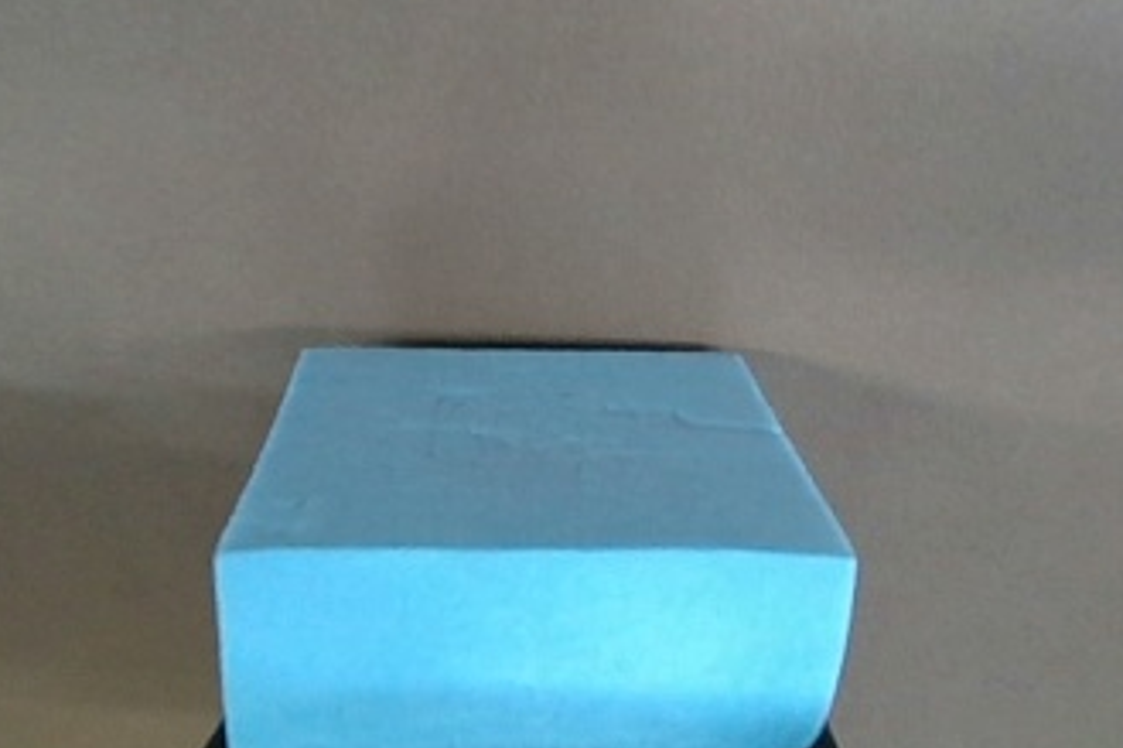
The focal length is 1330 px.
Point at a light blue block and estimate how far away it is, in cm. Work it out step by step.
Position in the image: (534, 585)
Edge pixels: (226, 705), (827, 705)
Apparent size = 827 - 226 = 601 px
Physical size ≈ 5.6 cm
Depth = focal length · physical size / apparent size = 1330 · 5.6 / 601 = 12.4 cm
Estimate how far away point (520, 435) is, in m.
0.15
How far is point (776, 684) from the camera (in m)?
0.12
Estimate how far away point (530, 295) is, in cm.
18.4
